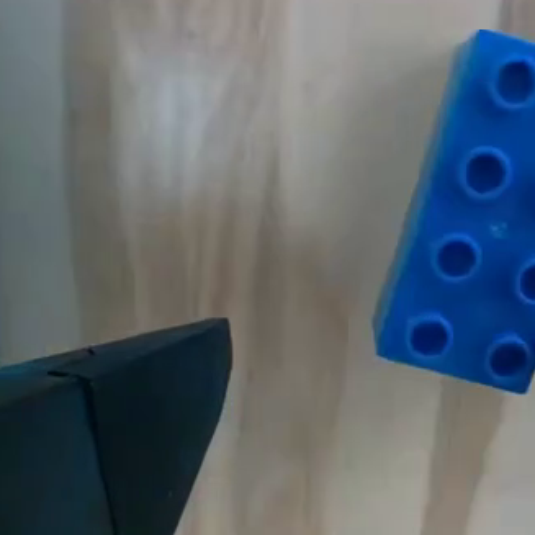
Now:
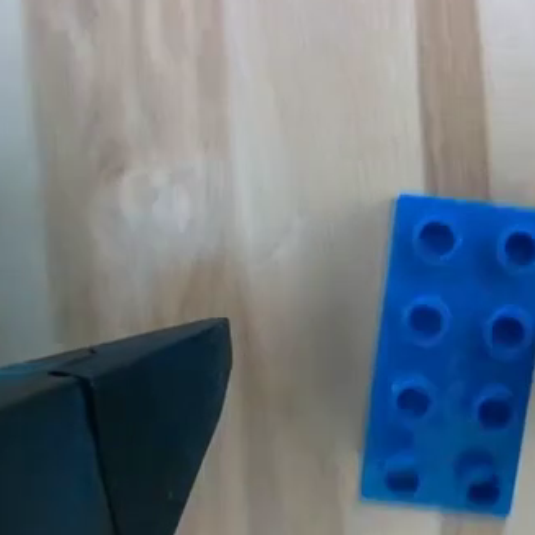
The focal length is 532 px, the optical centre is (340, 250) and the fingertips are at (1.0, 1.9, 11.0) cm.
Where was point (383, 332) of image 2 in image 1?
[434, 181]
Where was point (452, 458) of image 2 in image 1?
[483, 326]
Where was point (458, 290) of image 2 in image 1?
[526, 145]
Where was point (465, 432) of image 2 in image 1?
[502, 300]
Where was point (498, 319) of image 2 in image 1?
out of view
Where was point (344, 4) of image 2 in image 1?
out of view
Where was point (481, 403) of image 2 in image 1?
[527, 269]
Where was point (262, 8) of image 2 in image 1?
out of view
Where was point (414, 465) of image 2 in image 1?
[446, 324]
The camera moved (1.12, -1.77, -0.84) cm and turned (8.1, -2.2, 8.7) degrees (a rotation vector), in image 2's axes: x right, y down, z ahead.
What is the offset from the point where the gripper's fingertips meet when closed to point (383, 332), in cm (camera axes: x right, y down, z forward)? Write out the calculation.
In image 1: (434, 181)
Lens distortion: small
Without the rotation = (434, 181) rotated by (-8.1, 2.2, -8.7) degrees = (448, 241)
Disparity in y = 241 - 332 = -91 px
Pixels from centre = 241 - 250 = -9 px
Depth = (focal length * move down - pixels from centre * move ahead) / disparity = (532 * (-1.77) - (-9) * (-0.84)) / (-91) = (-941.64 - 7.56) / (-91) = -949.2 / (-91) = 10.4 cm
Right of the camera = (x - centre x) * depth / focal length = (383 - 340) * 10.4 / 532 = 0.8 cm
Down from the camera = (y - centre y) * depth / focal length = (332 - 250) * 10.4 / 532 = 1.6 cm
Offset = (right, down, depth) - fingertips = (0.8, 1.6, 10.4) - (1.0, 1.9, 11.0) = (-0.2, -0.3, -0.6) cm
Between the fingers? yes
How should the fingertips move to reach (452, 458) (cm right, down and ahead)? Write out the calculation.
In image 1: (483, 326)
Lens distortion: small
Without the rotation = (483, 326) rotated by (-8.1, 2.2, -8.7) degrees = (526, 381)
Disparity in y = 381 - 458 = -77 px
Pixels from centre = 381 - 250 = 131 px
Depth = (focal length * move down - pixels from centre * move ahead) / disparity = (532 * (-1.77) - 131 * (-0.84)) / (-77) = (-941.64 - (-110.04)) / (-77) = -831.6 / (-77) = 10.8 cm
Right of the camera = (x - centre x) * depth / focal length = (452 - 340) * 10.8 / 532 = 2.3 cm
Down from the camera = (y - centre y) * depth / focal length = (458 - 250) * 10.8 / 532 = 4.2 cm
Offset = (right, down, depth) - fingertips = (2.3, 4.2, 10.8) - (1.0, 1.9, 11.0) = (1.3, 2.3, -0.2) cm
Between the fingers? no
